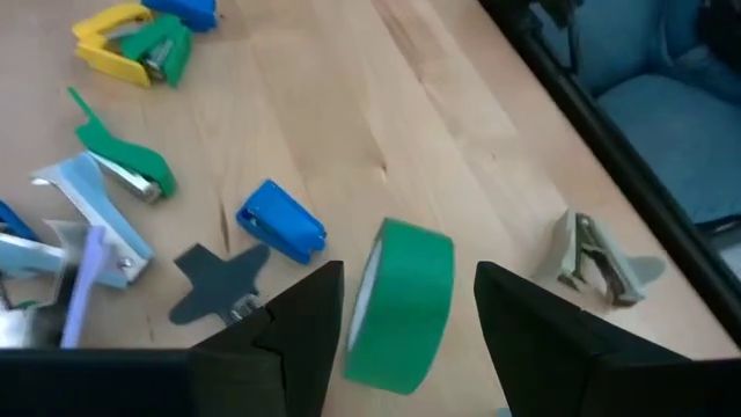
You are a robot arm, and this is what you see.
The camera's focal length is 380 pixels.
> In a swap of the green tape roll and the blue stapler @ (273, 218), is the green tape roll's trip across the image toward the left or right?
left
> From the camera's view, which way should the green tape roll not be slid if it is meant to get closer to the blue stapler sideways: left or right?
right
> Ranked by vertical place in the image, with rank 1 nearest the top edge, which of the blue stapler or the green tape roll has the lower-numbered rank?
the blue stapler
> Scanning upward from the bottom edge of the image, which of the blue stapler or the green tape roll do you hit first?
the green tape roll
